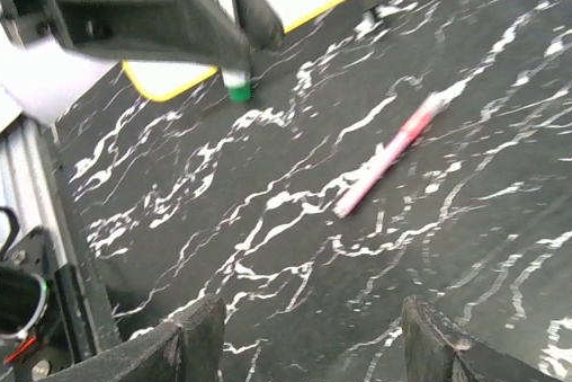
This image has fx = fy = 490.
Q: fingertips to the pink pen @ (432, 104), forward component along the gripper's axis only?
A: around 240 mm
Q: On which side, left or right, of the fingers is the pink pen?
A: right
